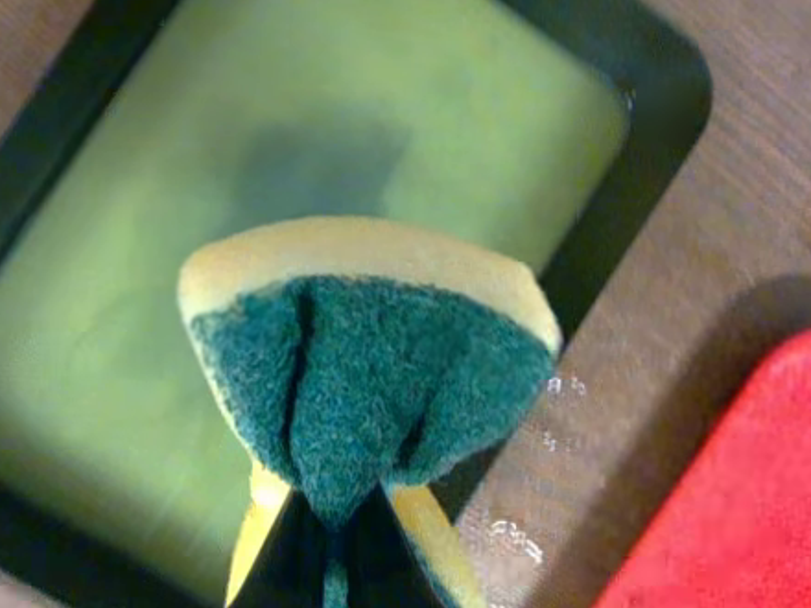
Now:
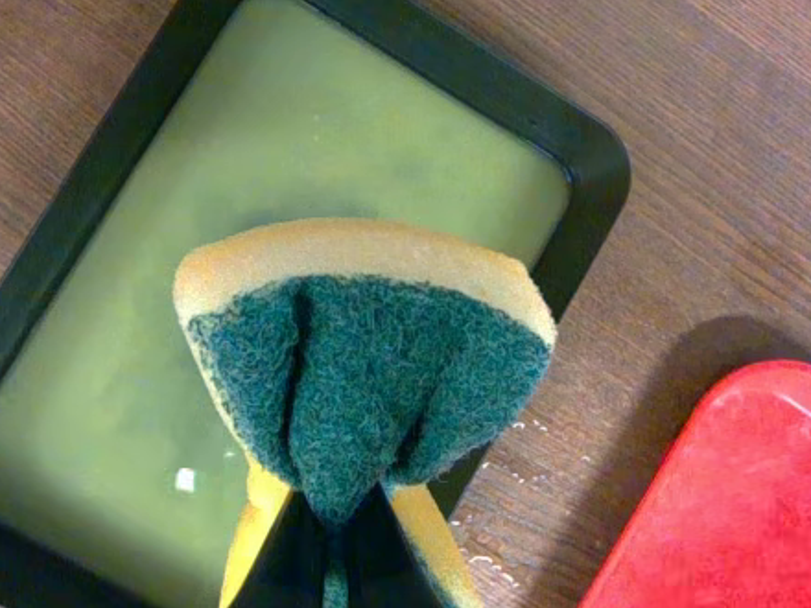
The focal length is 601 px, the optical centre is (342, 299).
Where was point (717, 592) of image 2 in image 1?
[757, 573]
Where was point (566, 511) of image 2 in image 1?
[600, 480]
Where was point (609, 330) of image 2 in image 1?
[660, 283]
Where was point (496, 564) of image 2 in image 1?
[521, 533]
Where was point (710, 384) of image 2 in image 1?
[766, 349]
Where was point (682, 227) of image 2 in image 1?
[750, 172]
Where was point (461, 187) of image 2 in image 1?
[507, 110]
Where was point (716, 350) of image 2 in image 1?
[775, 312]
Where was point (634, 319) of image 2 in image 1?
[689, 273]
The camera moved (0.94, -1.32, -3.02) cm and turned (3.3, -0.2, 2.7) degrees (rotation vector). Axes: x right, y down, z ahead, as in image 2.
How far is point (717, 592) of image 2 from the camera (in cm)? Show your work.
Same point in image 1: (757, 573)
Lens distortion: small
Corrected for the turn = (757, 573) rotated by (-3.3, 0.2, -2.7) degrees = (785, 596)
Disparity in x = 785 - 717 = 68 px
Pixels from centre = 785 - 342 = 443 px
Depth = (focal length × move right - pixels from centre × move ahead) / disparity = (601 × 0.94 - 443 × (-3.02)) / 68 = (564.94 - (-1337.86)) / 68 = 1902.8 / 68 = 28.0 cm
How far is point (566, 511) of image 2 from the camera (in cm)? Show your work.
Same point in image 1: (600, 480)
Lens distortion: small
Corrected for the turn = (600, 480) rotated by (-3.3, 0.2, -2.7) degrees = (617, 506)
Disparity in x = 617 - 566 = 51 px
Pixels from centre = 617 - 342 = 275 px
Depth = (focal length × move right - pixels from centre × move ahead) / disparity = (601 × 0.94 - 275 × (-3.02)) / 51 = (564.94 - (-830.5)) / 51 = 1395.44 / 51 = 27.4 cm
